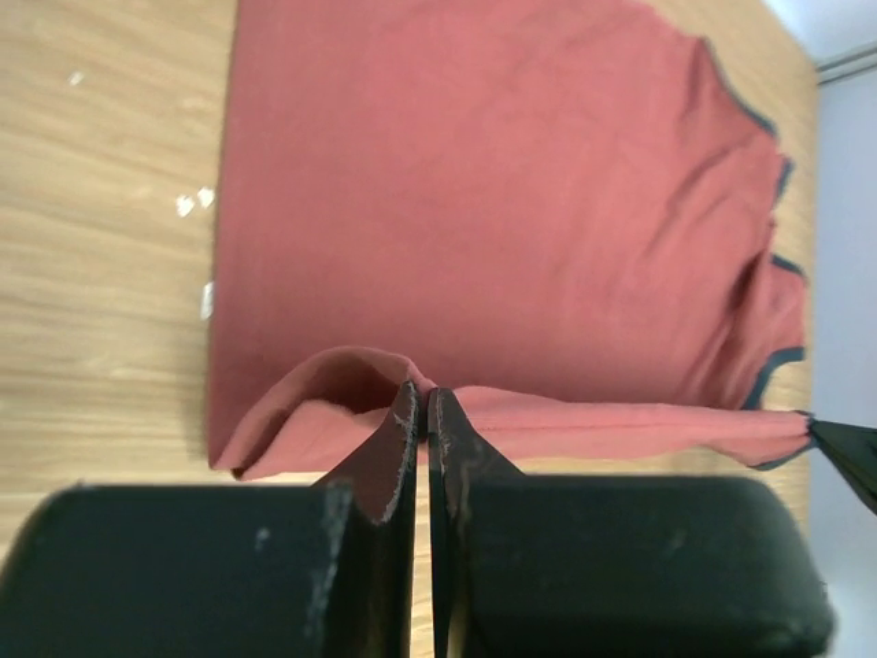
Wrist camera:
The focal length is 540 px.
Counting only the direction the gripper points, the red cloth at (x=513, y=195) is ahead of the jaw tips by 21.6 cm.
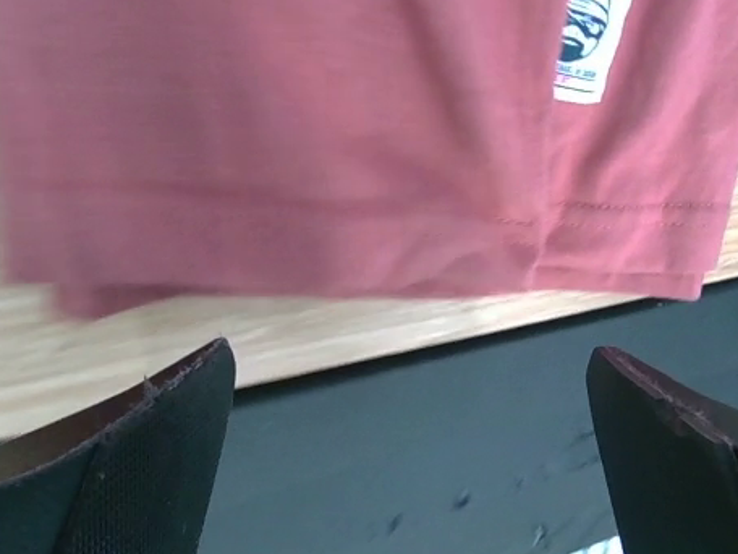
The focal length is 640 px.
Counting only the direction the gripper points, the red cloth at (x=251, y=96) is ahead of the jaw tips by 5.0 cm.
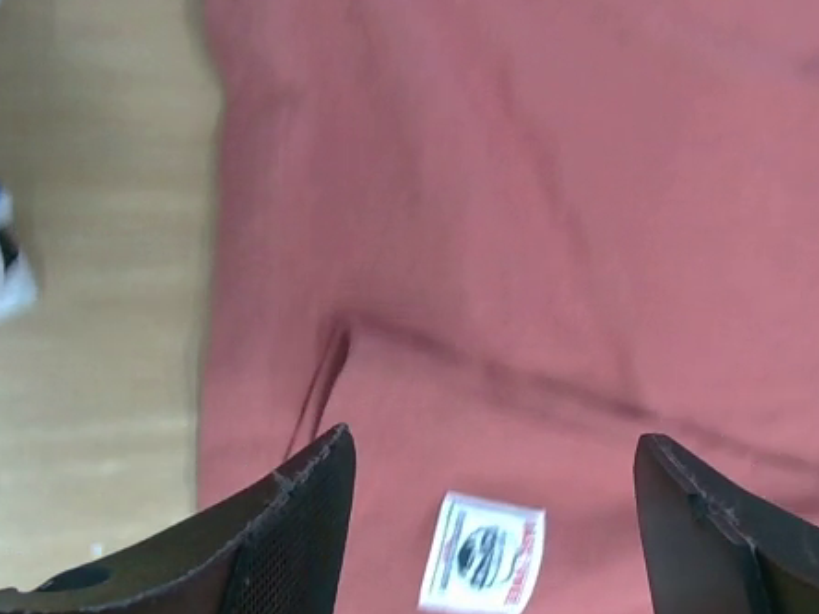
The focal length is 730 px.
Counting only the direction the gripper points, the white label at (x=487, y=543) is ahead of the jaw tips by 3.9 cm.
